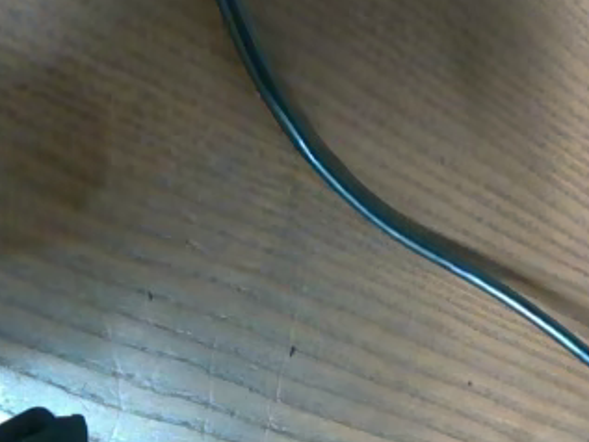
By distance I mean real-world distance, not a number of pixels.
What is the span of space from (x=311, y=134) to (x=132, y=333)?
63 mm

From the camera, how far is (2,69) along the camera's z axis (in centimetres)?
12.7

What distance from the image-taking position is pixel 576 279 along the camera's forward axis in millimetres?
178

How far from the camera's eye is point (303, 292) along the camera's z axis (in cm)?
15.4

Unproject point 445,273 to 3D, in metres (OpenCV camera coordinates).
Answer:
(0.042, 0.015, 0.165)

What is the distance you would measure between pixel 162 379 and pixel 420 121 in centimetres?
9.1

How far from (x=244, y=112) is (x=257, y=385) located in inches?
2.71

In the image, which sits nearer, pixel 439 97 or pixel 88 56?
pixel 88 56

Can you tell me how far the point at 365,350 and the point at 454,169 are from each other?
0.178ft

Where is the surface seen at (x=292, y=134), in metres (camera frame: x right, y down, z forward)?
(0.000, -0.020, 0.145)

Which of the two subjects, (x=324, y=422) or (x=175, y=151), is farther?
(x=324, y=422)

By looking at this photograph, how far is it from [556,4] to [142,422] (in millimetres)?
153

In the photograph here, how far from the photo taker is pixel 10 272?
5.32 inches

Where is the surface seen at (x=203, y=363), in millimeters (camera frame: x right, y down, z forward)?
(-22, 35, 151)

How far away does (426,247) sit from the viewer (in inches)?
6.33

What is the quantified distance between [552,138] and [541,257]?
1.38 inches

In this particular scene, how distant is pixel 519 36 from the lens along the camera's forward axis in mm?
157

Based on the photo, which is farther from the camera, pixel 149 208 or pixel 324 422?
pixel 324 422

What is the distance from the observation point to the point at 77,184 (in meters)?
0.14

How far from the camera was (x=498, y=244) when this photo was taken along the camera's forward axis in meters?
0.17

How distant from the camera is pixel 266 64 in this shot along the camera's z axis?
0.461 feet
